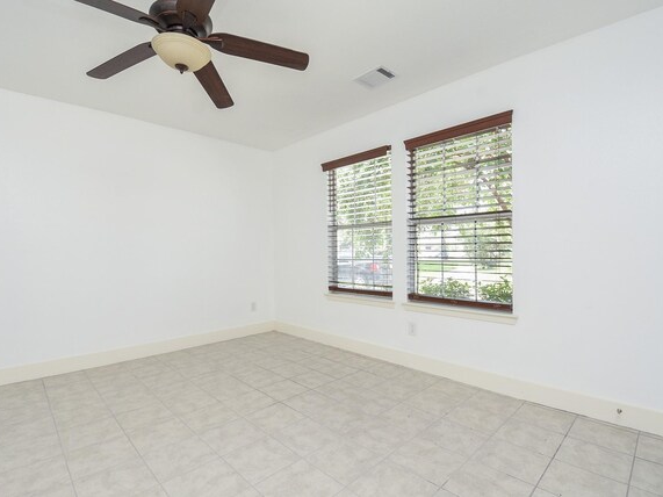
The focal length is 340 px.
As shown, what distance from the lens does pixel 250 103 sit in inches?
130

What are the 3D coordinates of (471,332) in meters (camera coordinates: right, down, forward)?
(1.17, 0.71, 2.90)

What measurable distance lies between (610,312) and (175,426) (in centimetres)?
294

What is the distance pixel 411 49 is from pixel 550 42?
96 cm

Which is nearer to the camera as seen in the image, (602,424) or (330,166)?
(602,424)

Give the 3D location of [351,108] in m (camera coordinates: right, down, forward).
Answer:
(0.20, -1.44, 3.51)

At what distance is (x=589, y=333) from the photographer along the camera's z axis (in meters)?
2.37

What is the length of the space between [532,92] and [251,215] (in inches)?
136

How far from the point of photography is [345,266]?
407cm

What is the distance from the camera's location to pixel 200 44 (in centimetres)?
171

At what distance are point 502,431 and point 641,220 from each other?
5.17ft

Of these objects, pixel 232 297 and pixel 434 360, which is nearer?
pixel 434 360

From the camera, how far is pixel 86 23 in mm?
2103

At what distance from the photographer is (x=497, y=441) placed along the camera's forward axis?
205 cm

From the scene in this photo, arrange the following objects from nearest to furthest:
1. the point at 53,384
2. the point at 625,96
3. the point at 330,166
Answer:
the point at 625,96
the point at 53,384
the point at 330,166

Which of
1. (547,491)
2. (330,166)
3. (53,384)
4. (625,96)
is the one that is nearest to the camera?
(547,491)

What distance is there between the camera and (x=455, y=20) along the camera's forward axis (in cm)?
218

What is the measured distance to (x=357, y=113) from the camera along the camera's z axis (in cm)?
364

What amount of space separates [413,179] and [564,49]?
55.8 inches

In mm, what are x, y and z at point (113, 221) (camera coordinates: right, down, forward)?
(-2317, -289, 3536)

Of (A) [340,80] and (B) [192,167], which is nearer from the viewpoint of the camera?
(A) [340,80]

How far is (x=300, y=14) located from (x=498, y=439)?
283 centimetres

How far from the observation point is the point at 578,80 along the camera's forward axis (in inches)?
94.7
